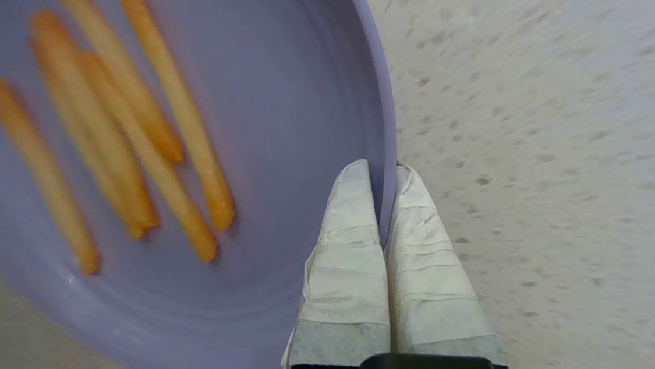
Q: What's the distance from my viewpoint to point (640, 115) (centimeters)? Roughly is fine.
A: Depth: 11 cm.
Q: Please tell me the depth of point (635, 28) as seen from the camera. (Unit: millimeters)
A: It's 104 mm away.
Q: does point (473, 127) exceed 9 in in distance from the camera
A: No
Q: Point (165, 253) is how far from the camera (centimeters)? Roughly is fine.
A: 18 cm.
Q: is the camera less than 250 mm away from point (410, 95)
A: Yes
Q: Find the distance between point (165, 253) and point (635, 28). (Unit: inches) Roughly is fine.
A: About 8 in apart.
